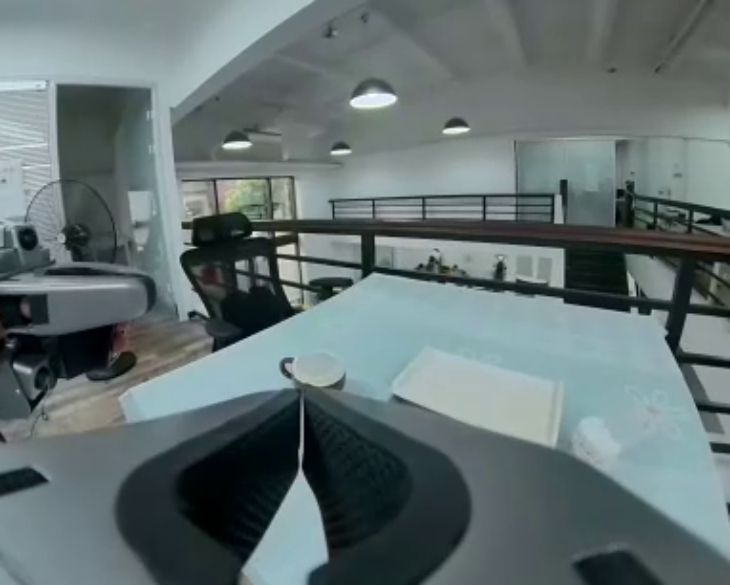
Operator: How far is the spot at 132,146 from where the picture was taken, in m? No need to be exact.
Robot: About 2.21 m.
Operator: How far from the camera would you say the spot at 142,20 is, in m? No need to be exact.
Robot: Looks like 1.41 m.
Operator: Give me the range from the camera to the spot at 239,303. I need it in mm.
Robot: 1372 mm from the camera.
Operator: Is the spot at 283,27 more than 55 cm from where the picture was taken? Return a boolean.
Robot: true
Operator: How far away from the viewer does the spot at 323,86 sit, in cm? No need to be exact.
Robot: Around 480 cm.
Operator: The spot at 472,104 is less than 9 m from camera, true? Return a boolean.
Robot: true
